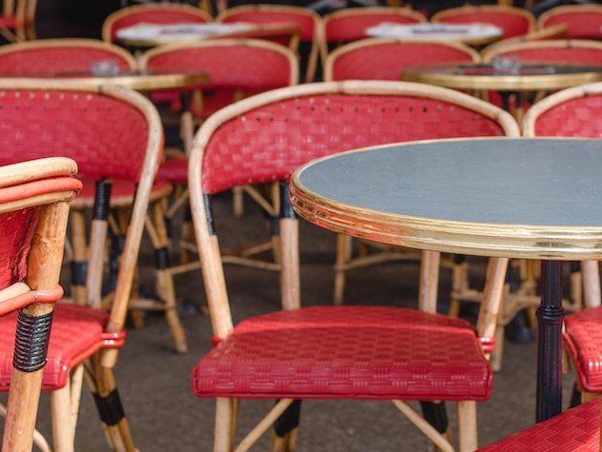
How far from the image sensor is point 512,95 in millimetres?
3519

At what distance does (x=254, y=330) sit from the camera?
1.88m

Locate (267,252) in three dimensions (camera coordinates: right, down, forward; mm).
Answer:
(-122, 99, 4074)

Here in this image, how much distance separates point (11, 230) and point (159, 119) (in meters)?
0.88

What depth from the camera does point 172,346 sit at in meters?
3.19

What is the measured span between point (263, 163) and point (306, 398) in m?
0.55

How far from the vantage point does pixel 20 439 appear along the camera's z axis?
126 cm

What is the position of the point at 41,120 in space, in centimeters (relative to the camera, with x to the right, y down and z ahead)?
(-50, -21, 217)

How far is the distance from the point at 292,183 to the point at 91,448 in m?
1.20

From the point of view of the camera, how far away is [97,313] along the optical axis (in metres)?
2.02

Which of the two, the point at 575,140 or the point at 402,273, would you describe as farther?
the point at 402,273

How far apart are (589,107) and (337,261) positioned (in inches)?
61.0

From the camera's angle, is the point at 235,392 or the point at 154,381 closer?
the point at 235,392

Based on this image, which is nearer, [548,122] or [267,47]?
[548,122]

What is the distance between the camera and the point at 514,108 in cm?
351

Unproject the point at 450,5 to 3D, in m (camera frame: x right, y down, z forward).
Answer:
(1.04, -1.54, 7.53)

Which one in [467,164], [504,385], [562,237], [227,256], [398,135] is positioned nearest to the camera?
[562,237]

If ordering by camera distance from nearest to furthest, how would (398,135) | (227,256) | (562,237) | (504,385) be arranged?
(562,237), (398,135), (504,385), (227,256)

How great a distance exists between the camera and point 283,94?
205 centimetres

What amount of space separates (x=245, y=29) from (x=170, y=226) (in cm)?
86

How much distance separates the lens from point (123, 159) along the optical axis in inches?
81.9

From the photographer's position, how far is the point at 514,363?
294 centimetres

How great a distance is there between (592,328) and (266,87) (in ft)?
7.30
